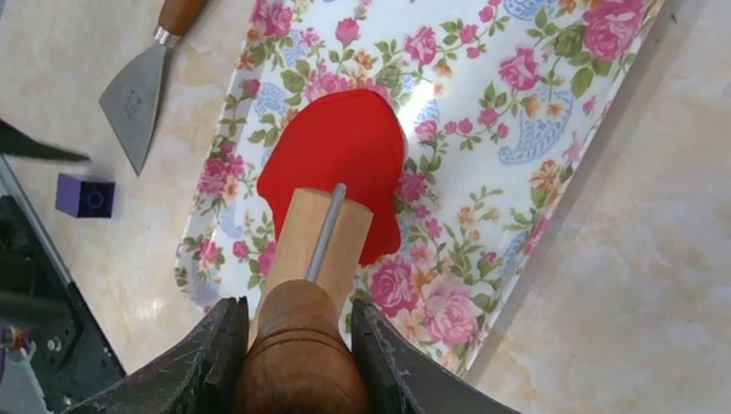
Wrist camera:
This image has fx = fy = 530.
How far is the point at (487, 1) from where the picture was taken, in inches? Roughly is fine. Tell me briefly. Measured from the camera, the point at (487, 1) is 10in away.
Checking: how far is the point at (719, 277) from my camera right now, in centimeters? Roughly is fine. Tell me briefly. The distance between the lens and the point at (719, 277) is 22cm.
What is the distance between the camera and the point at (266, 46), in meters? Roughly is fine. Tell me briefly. Relative to the camera, the point at (266, 46) sits at a depth of 0.34m.
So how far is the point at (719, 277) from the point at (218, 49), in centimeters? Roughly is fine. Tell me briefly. The vector from the point at (719, 277) to the point at (218, 49) has a length of 32cm.
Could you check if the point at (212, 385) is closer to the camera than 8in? Yes
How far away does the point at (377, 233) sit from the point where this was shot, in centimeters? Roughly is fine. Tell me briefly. Measured from the camera, the point at (377, 233) is 29cm away.
